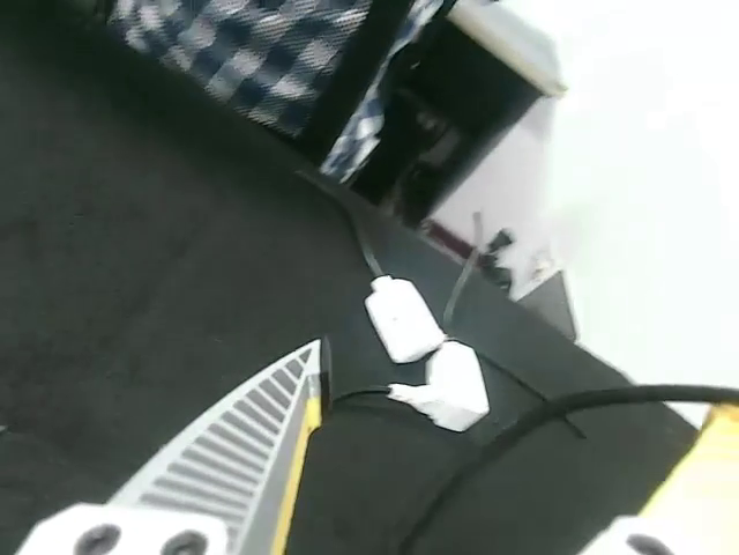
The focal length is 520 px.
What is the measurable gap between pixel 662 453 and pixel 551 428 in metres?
0.135

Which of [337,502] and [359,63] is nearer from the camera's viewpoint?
[337,502]

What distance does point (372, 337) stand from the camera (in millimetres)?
330

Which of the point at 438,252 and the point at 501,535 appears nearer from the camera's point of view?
the point at 501,535

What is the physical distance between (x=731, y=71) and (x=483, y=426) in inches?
44.07

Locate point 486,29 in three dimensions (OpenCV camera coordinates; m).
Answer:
(0.269, -0.502, 1.099)

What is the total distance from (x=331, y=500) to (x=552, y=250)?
1250 millimetres

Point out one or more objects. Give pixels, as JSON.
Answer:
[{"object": "black cord", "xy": [554, 411]}]

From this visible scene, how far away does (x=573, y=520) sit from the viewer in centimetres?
33.1

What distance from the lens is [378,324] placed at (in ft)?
1.100

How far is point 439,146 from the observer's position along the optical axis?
4.875ft

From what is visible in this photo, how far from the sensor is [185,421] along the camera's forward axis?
0.762 ft

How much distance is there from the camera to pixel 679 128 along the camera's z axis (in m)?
1.125

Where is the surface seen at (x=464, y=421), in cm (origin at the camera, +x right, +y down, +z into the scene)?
(6.1, 8.6, 30.1)

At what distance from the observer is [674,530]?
76mm

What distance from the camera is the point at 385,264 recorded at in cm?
38.4

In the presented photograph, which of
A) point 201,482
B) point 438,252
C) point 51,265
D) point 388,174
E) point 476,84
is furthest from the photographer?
point 388,174

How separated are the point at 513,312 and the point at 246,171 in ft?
0.798
